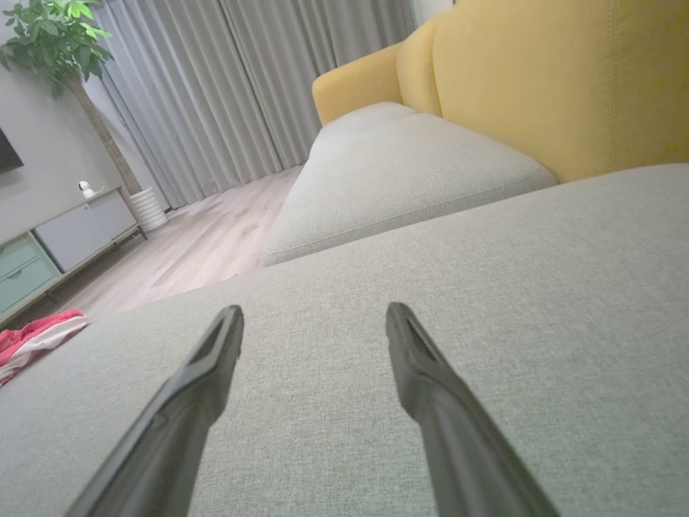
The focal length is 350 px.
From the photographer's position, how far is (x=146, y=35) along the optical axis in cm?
329.0

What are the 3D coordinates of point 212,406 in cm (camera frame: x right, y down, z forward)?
(-3.0, 3.4, 7.6)

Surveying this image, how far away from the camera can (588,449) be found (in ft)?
0.55

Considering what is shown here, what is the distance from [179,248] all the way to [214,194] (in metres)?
1.73

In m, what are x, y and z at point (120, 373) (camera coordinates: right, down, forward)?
(-0.230, 0.118, 0.334)

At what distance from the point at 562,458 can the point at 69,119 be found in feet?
12.72

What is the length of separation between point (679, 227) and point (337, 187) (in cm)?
58.4

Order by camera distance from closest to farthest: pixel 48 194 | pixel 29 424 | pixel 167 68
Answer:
pixel 29 424
pixel 48 194
pixel 167 68

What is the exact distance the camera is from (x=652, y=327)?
21.6 cm

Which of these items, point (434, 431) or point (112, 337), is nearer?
point (434, 431)

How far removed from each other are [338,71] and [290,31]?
3.442ft

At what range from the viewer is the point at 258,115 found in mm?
3599

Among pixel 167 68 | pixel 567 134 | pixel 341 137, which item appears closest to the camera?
pixel 567 134

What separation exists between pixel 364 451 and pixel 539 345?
0.12 m

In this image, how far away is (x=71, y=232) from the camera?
2.19m

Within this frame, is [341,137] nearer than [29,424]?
No

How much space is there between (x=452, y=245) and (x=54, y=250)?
2537 millimetres

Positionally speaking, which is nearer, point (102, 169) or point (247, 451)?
point (247, 451)

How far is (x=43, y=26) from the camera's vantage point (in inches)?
93.74

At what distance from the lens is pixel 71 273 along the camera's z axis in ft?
6.94

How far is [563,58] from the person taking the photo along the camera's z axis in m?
0.56

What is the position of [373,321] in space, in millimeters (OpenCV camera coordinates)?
(23, 51, 288)

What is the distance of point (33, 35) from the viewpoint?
2.38 meters
